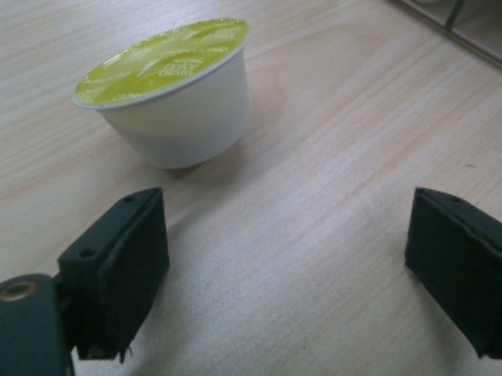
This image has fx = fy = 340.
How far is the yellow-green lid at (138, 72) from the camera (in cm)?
9.6
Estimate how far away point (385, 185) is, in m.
0.12
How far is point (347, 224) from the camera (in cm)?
11.3
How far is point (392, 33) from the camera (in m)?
0.16
